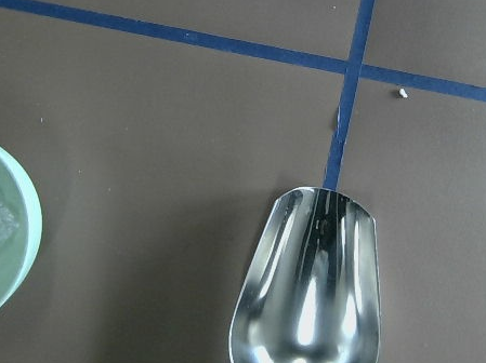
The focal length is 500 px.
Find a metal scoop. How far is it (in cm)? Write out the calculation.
Pixel: (304, 327)
Opposite edges: (238, 299), (378, 299)
Size in the image = 378 − 238 = 140 px
Real size ≈ 9.7 cm
Distance = focal length × real size ÷ size in the image = 500 × 9.7 ÷ 140 = 34.6 cm
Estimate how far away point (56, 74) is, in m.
0.37
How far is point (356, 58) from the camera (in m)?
0.36
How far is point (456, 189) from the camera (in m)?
0.36
